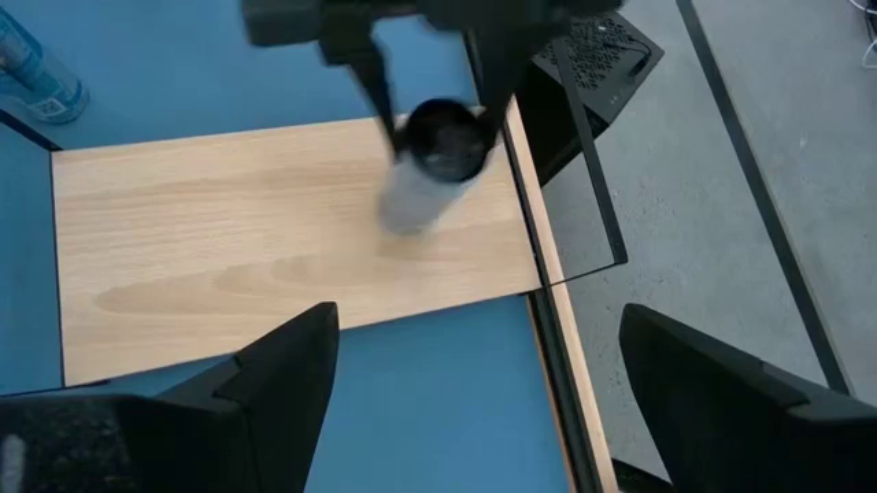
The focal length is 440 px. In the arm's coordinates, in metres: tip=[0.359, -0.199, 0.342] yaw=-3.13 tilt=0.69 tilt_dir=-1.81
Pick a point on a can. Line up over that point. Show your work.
Can: pixel (417, 178)
Where the gripper would land: (383, 369)
Offset right in the image ≈ 0.003 m
Offset up in the image ≈ 0.111 m
Image right, in the arm's axes = (cos(yaw), sin(yaw)) = (cos(-3.13), sin(-3.13)) = (-1.000, -0.012)
Image up, in the arm's axes = (-sin(yaw), cos(yaw)) = (0.012, -1.000)
Move = offset right * image right + offset up * image up = 0.003 * (-1.000, -0.012) + 0.111 * (0.012, -1.000) = (-0.002, -0.111) m
New position = tip + move = (0.359, -0.199) + (-0.002, -0.111) = (0.357, -0.310) m
Distance to move = sqrt((-0.002)^2 + (-0.111)^2) = 0.111 m
Lined up already (within 0.02 m)? 0.111 >= 0.02, so no
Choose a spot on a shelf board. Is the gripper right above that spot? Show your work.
Shelf board: pixel (247, 247)
Where the gripper would land: (383, 369)
Offset right in the image ≈ -0.125 m
Offset up in the image ≈ 0.099 m
Image right, in the arm's axes = (cos(yaw), sin(yaw)) = (cos(-3.13), sin(-3.13)) = (-1.000, -0.012)
Image up, in the arm's axes = (-sin(yaw), cos(yaw)) = (0.012, -1.000)
Move = offset right * image right + offset up * image up = -0.125 * (-1.000, -0.012) + 0.099 * (0.012, -1.000) = (0.126, -0.098) m
New position = tip + move = (0.359, -0.199) + (0.126, -0.098) = (0.485, -0.297) m
Distance to move = sqrt(0.126^2 + (-0.098)^2) = 0.160 m
Lined up (within 0.02 m)? 0.160 >= 0.02, so no
